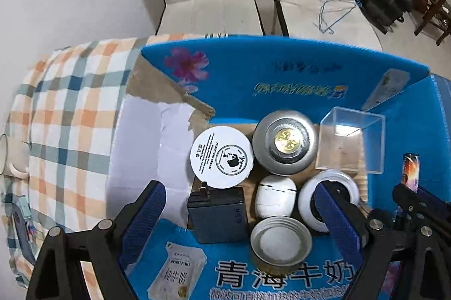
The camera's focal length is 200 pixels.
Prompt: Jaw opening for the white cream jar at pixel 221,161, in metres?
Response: 0.066

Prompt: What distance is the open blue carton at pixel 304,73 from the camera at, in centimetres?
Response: 18.8

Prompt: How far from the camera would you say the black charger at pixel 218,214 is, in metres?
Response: 0.181

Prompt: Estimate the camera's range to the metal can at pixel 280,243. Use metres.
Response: 0.172

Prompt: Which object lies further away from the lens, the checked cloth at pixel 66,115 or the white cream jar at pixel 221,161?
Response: checked cloth

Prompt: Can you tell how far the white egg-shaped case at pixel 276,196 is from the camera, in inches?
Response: 8.2

